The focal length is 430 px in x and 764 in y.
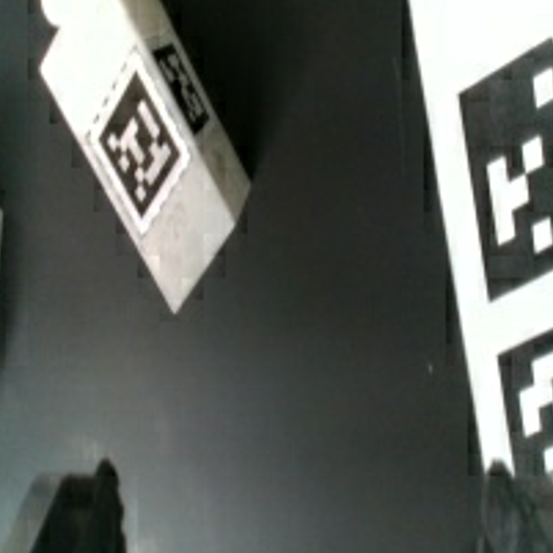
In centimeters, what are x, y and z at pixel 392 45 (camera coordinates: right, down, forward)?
(4.2, -4.7, 15.8)

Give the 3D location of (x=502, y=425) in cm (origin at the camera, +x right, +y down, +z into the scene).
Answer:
(9.3, 3.5, 18.1)

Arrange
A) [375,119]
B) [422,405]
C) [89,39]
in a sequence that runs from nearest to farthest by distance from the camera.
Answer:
[89,39], [375,119], [422,405]

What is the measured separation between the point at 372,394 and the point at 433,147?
2.46 inches

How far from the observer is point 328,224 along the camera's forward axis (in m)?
0.173

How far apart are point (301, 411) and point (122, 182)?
0.304 feet

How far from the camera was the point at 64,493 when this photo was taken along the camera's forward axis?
75mm

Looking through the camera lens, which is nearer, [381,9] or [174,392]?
[381,9]

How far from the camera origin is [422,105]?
6.32 inches

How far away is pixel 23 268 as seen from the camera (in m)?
0.193

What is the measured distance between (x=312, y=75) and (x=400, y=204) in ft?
0.145

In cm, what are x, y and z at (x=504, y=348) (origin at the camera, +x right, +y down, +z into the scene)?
(9.1, 1.6, 17.5)

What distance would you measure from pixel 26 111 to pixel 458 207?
0.174 meters

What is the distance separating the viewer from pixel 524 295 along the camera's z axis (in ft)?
0.557

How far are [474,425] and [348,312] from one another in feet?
0.195

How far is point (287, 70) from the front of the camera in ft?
0.537

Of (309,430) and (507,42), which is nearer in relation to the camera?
(507,42)

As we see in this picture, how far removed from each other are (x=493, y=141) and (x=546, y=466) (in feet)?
0.271

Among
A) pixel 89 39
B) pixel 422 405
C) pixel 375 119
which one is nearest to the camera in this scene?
pixel 89 39

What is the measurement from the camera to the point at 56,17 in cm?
14.9

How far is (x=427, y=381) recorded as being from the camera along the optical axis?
182mm

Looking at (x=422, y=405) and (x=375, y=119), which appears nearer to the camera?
(x=375, y=119)

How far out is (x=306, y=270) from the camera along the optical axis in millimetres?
178
